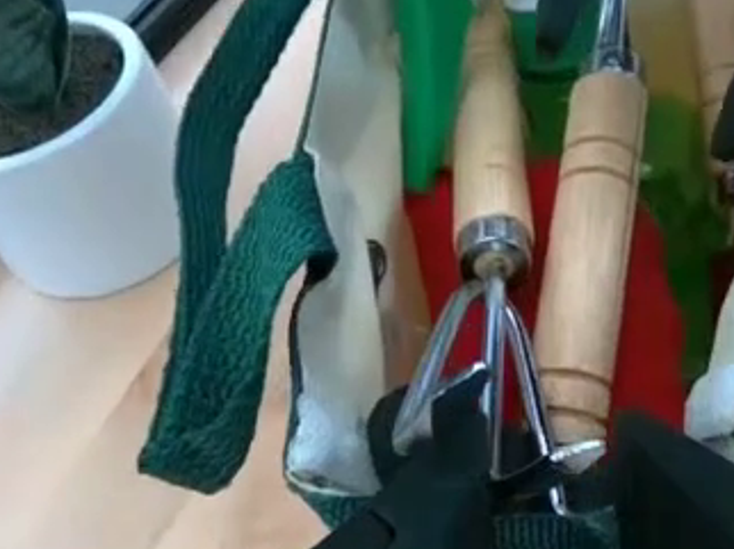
Input: Measure the gap from the fingertips to the wooden tool handle @ (586, 265). (Unit: millimetres) Digits only.
Output: 33
Input: Measure the gap from the fingertips to the white pot @ (69, 208). (Unit: millimetres) Digits only.
Output: 230
